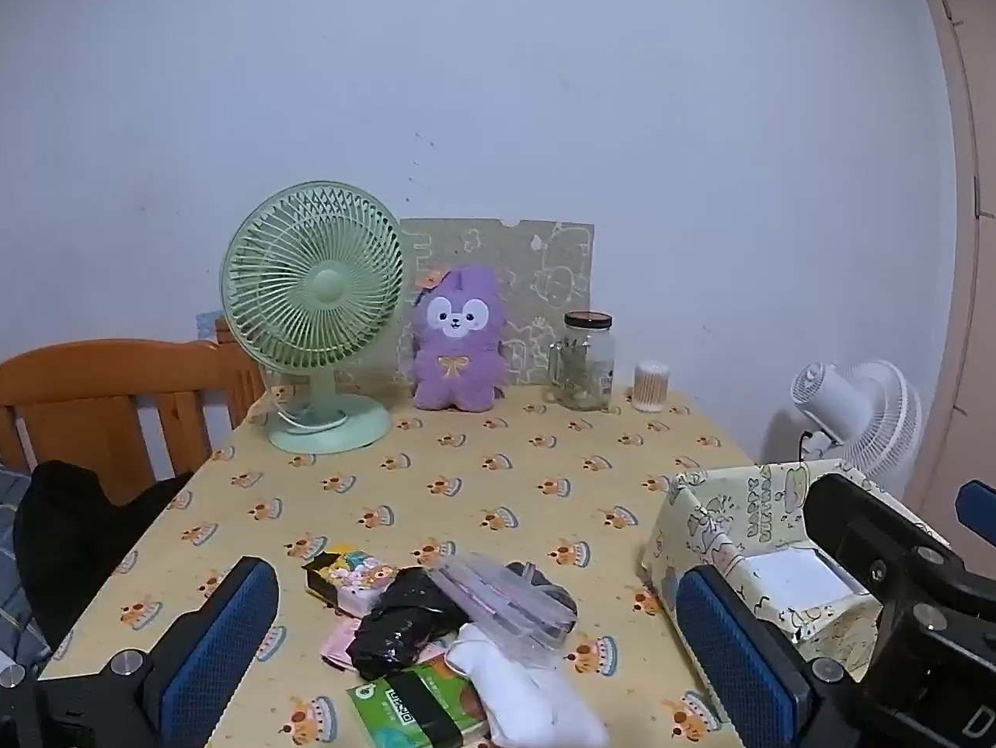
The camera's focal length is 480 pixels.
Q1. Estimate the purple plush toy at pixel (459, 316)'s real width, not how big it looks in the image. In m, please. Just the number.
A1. 0.126

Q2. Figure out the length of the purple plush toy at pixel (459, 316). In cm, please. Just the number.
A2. 22.4

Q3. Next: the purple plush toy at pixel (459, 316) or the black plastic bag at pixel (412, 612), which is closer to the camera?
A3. black plastic bag

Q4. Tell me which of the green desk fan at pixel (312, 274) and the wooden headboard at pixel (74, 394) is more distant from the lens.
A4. wooden headboard

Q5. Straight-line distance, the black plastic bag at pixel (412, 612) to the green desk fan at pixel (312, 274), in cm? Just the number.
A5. 34.9

